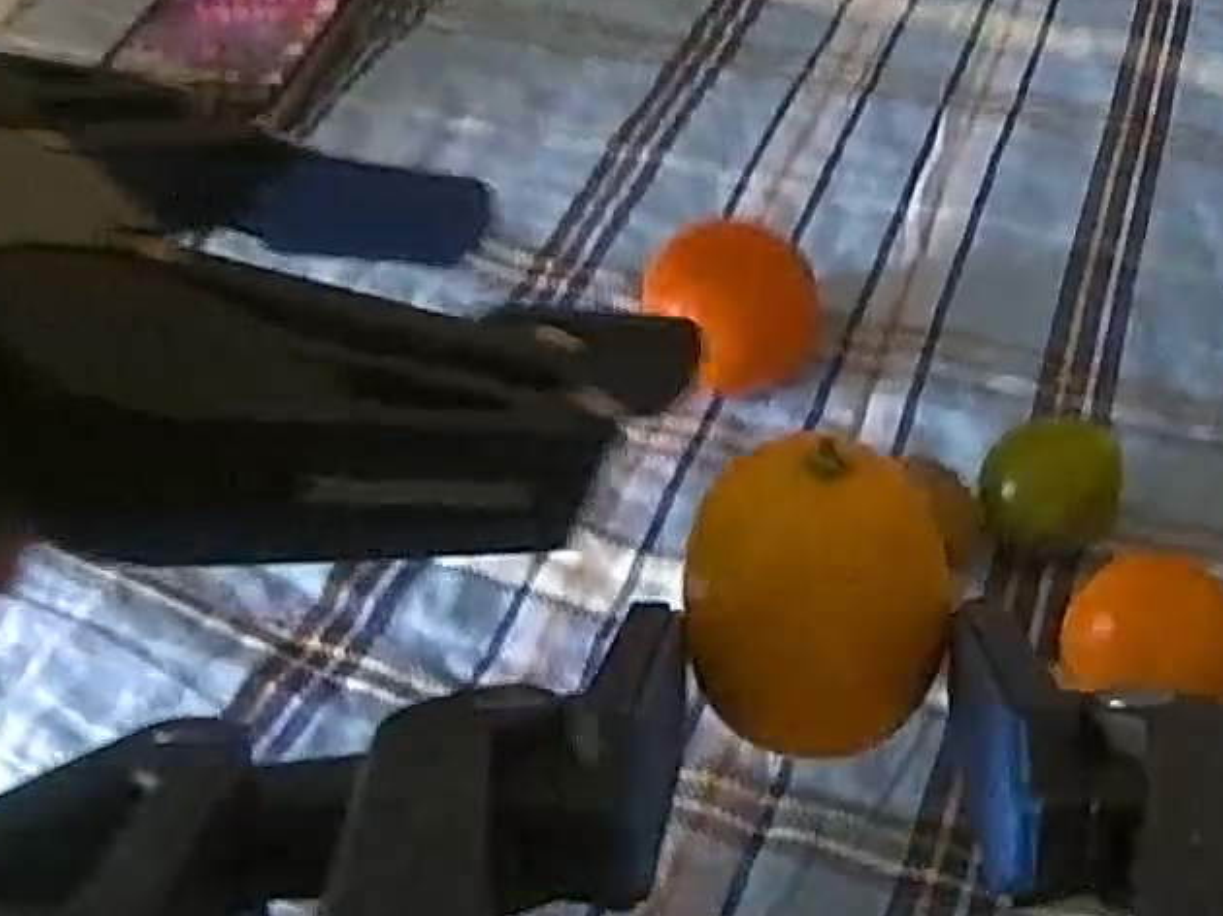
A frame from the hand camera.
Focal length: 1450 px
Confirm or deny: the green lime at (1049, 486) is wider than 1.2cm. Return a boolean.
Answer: true
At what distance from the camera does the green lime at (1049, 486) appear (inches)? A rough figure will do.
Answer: 10in
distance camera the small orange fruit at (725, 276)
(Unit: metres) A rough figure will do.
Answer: 0.30m
